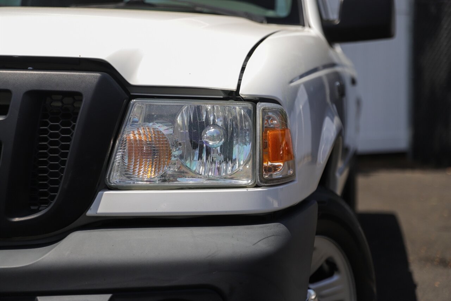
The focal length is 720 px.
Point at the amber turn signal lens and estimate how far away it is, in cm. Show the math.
Location: (274, 145)
Endpoints: (270, 103), (278, 183)
Size in the image = sqrt((278 - 270)^2 + (183 - 103)^2) = 80 px
True size ≈ 17.2 cm
Distance = focal length * true size / size in the image = 720 * 17.2 / 80 = 154.8 cm
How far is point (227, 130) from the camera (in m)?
1.561
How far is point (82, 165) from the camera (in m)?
1.519
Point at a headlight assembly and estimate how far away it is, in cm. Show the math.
Location: (201, 145)
Endpoints: (114, 148), (290, 142)
Size in the image = sqrt((290 - 114)^2 + (148 - 142)^2) = 176 px
True size ≈ 37.8 cm
Distance = focal length * true size / size in the image = 720 * 37.8 / 176 = 154.6 cm
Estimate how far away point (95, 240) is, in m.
1.491
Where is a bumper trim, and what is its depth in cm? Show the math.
Location: (194, 201)
Endpoints: (90, 208), (306, 195)
Size in the image = sqrt((306 - 90)^2 + (208 - 195)^2) = 216 px
True size ≈ 45.5 cm
Distance = focal length * true size / size in the image = 720 * 45.5 / 216 = 151.7 cm
